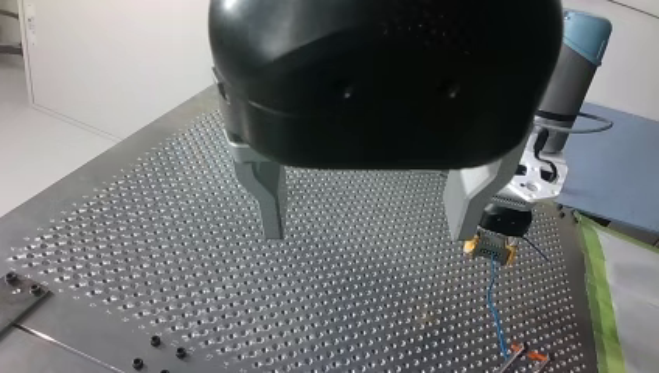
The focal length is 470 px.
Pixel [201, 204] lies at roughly 69.5 cm from the camera.
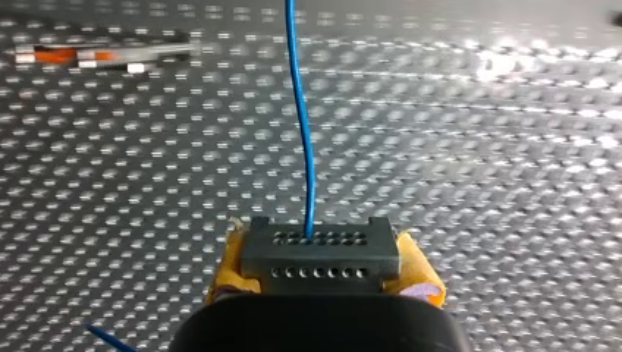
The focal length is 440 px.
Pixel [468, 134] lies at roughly 33.5 cm from the camera.
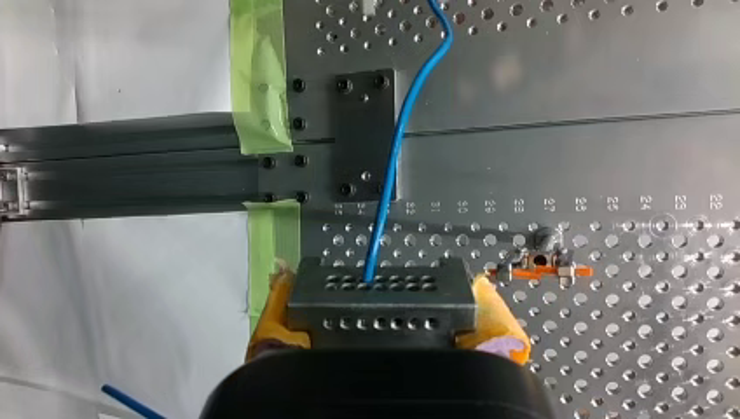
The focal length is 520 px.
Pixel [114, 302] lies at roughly 51.0 cm from the camera.
